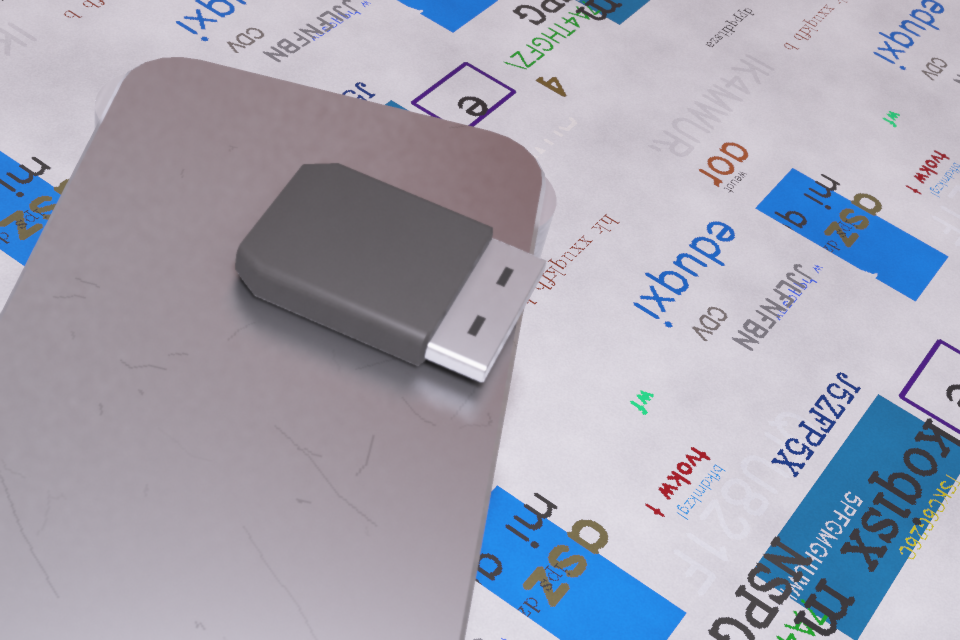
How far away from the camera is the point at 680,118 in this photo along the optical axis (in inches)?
25.13

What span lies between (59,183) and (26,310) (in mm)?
271

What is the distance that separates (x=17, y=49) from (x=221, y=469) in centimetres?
36.6

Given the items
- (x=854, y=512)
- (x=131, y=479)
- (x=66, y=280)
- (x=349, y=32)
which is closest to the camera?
(x=131, y=479)

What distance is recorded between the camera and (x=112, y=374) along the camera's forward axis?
281 millimetres

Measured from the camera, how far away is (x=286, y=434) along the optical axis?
10.98 inches

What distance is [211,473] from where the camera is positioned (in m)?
0.270

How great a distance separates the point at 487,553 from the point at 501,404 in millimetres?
189

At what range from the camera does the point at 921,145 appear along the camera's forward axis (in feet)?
2.156

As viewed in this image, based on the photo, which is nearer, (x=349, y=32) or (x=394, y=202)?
(x=394, y=202)

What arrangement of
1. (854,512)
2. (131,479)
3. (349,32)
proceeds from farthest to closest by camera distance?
(349,32) → (854,512) → (131,479)

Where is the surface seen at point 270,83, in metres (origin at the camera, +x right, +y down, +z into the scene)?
(-0.045, -0.051, 0.344)

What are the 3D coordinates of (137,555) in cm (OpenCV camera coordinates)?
(-5.5, 3.8, 25.6)

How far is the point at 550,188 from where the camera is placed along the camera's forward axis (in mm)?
339

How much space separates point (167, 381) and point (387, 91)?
1.141ft

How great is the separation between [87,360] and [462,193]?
0.089 meters

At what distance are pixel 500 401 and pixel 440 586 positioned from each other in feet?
0.143

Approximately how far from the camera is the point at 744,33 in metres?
0.689

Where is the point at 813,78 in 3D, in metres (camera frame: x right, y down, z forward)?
(0.142, -0.103, 0.675)

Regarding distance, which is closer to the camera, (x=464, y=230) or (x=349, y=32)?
(x=464, y=230)

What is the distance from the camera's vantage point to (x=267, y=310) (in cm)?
29.8

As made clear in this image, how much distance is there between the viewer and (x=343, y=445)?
28.0 cm
